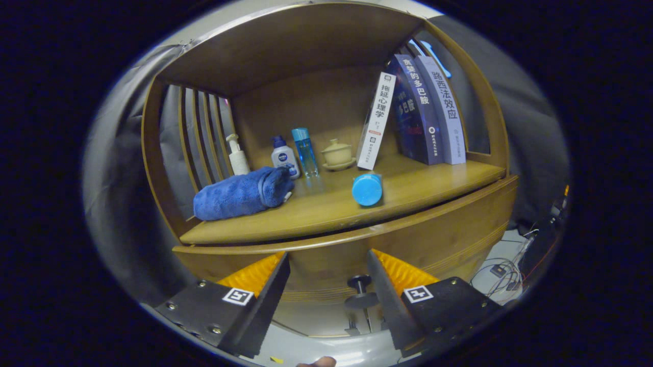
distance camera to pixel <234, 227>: 0.195 m
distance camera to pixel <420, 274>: 0.087 m
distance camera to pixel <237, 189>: 0.218 m
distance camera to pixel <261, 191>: 0.220 m
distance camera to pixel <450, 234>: 0.137 m
